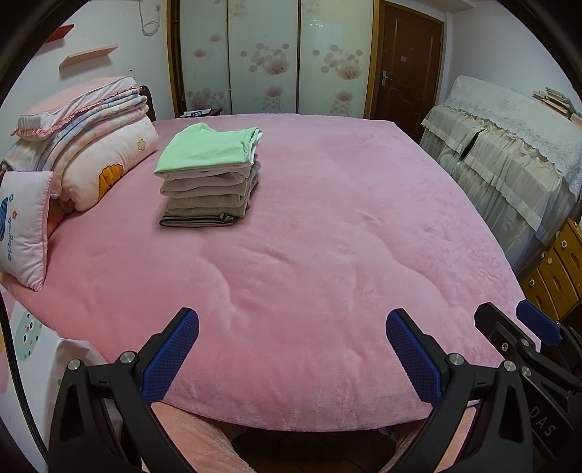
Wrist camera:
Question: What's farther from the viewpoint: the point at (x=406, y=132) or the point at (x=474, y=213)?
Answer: The point at (x=406, y=132).

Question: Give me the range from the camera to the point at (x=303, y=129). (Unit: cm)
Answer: 120.9cm.

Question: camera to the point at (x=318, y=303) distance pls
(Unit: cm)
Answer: 42.8cm.

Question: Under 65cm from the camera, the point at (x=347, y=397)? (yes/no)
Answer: Yes.

